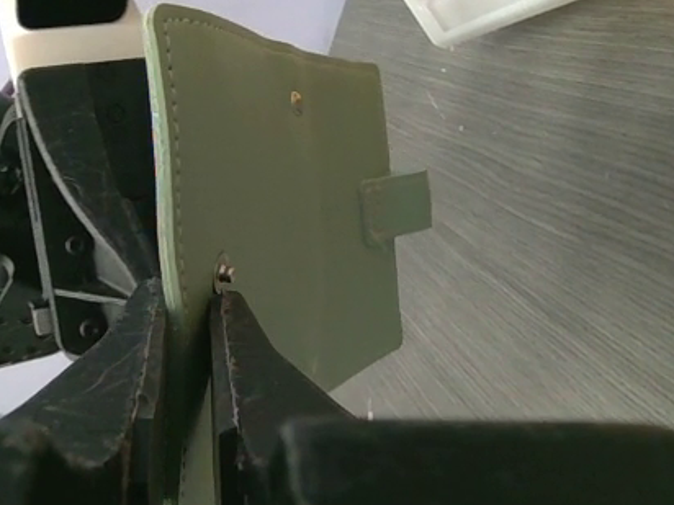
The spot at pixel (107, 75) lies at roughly 23.6 centimetres from the camera.
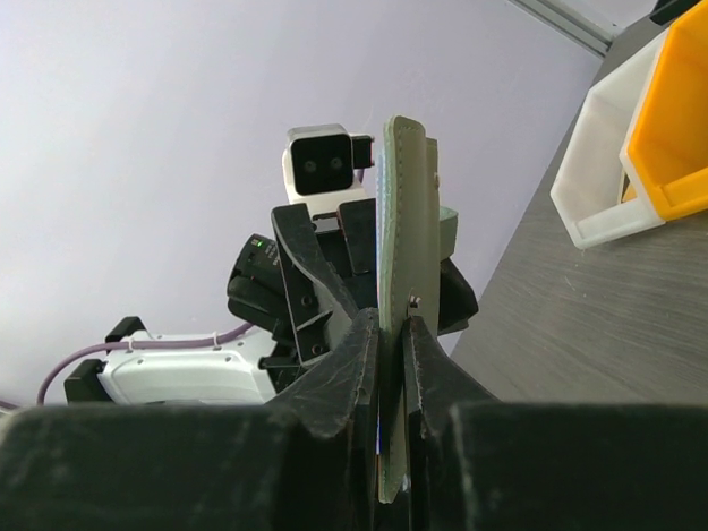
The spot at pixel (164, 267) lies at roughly 84.2 centimetres from the camera.
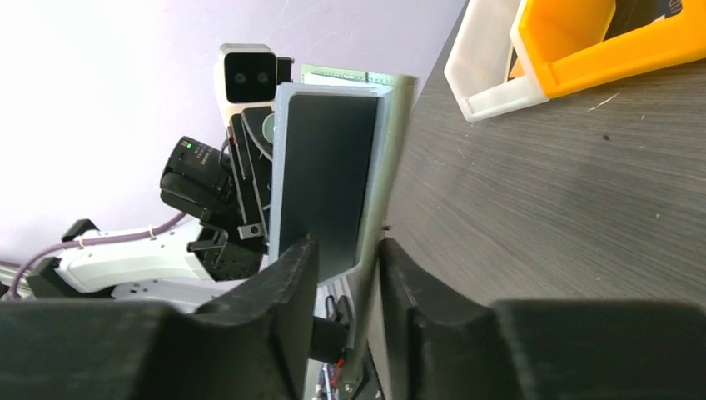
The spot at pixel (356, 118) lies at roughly 13.3 centimetres from the camera.
